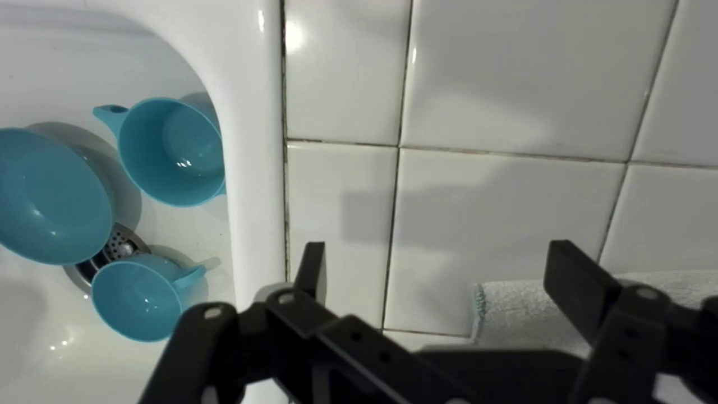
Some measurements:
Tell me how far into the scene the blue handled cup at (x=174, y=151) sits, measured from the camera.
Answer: Somewhere near 38.5 centimeters.
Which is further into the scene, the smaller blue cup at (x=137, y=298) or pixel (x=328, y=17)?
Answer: My answer is the smaller blue cup at (x=137, y=298).
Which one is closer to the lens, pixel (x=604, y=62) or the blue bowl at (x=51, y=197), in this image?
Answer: I'd say pixel (x=604, y=62).
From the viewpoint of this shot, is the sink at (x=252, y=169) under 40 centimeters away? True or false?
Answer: True.
